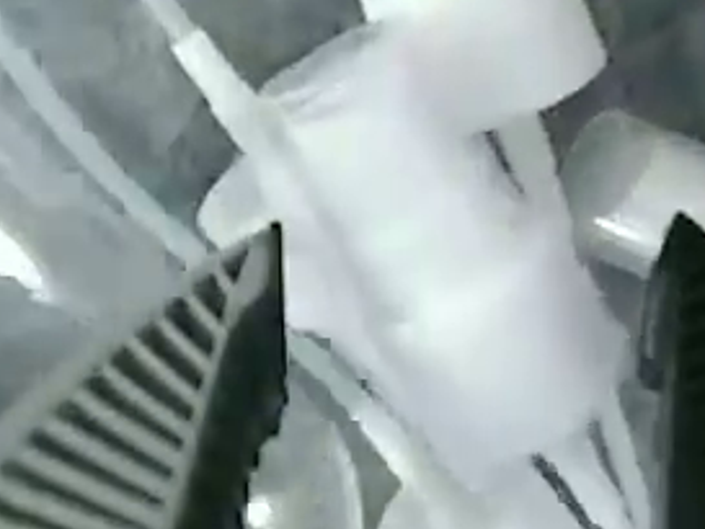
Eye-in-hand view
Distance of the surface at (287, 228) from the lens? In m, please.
0.137 m, roughly.
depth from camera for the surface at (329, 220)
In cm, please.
Estimated at 13.2 cm.
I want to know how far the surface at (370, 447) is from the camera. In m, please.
It's roughly 0.156 m from the lens.
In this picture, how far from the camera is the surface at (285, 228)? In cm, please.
Looks like 13.7 cm.
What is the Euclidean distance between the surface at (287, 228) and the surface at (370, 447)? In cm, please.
About 3.6 cm apart.
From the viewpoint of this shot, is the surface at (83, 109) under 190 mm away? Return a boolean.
True
